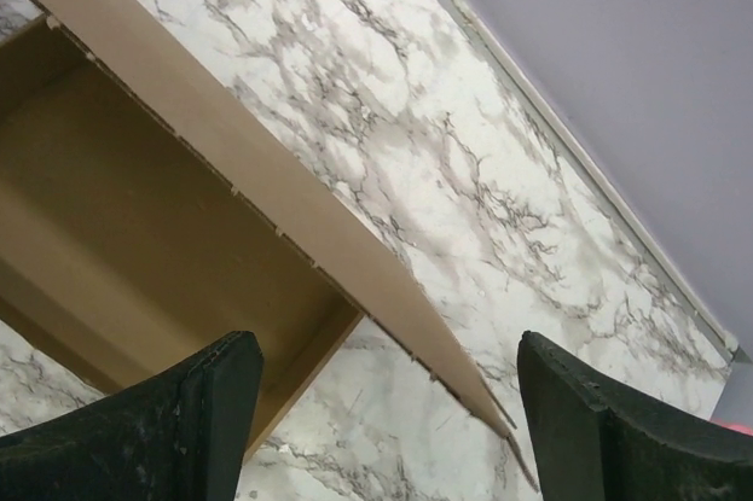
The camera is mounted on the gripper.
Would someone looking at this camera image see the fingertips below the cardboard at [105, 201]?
yes
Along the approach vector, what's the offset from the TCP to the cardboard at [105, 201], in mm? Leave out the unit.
186
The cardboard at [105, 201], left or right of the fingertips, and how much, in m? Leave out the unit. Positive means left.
0.198
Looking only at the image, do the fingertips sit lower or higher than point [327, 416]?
higher
